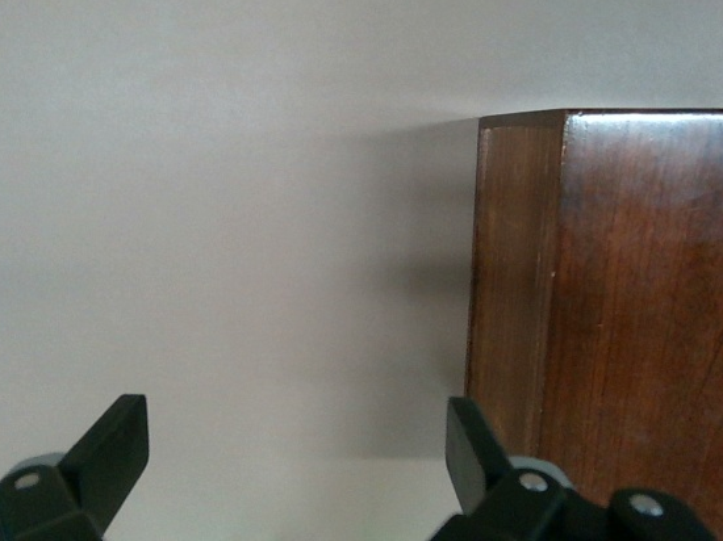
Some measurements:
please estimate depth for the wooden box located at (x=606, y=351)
~36.8 cm
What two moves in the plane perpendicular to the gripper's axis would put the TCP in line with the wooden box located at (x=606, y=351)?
21.2 cm right, 4.3 cm down
